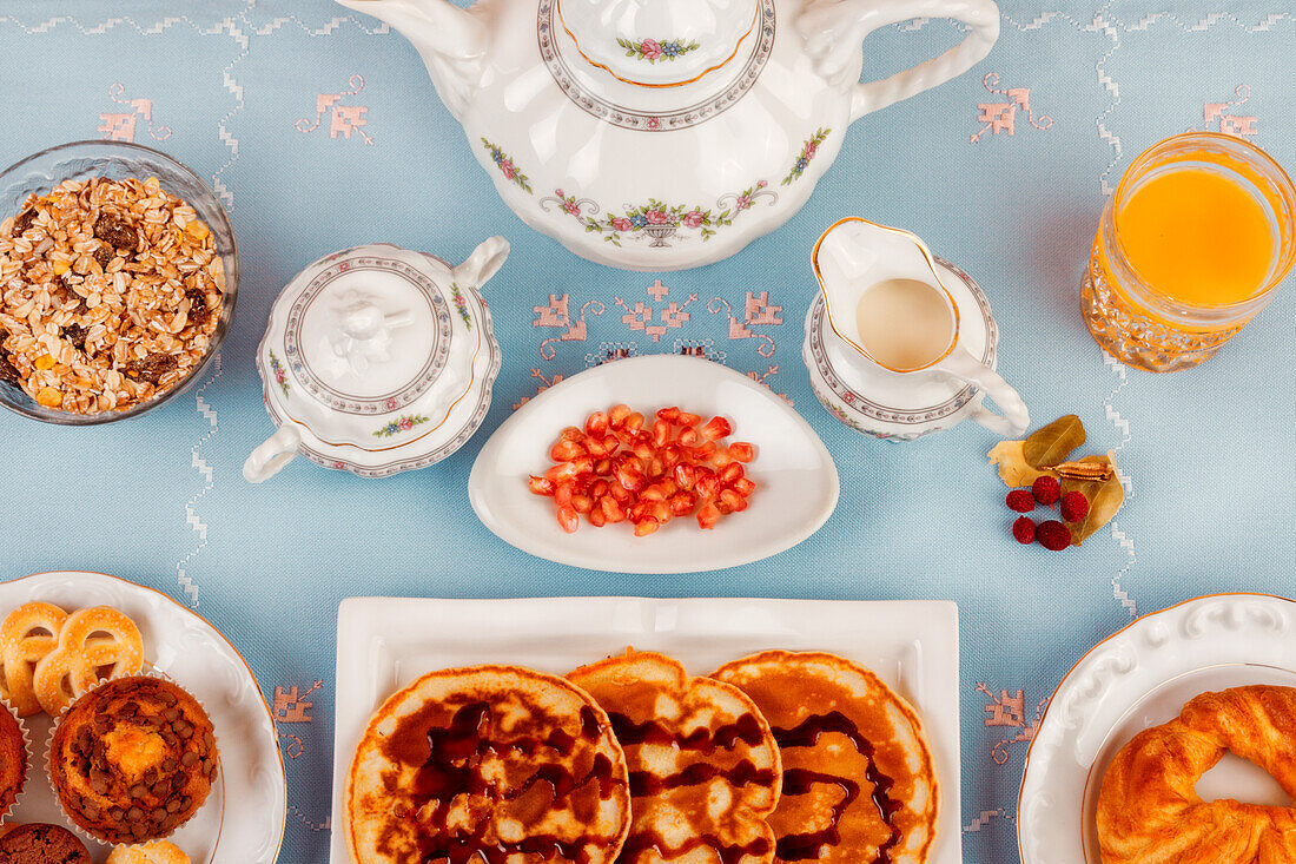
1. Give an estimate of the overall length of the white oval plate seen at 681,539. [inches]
Somewhere around 6 inches.
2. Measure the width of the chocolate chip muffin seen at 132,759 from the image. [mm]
I'd estimate 67 millimeters.
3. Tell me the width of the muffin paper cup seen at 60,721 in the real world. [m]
Approximately 0.07 meters.
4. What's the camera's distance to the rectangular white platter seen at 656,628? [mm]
559 millimeters from the camera.
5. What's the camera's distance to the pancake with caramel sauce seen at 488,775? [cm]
54 centimeters, roughly.
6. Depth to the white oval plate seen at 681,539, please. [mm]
I'd estimate 562 millimeters.
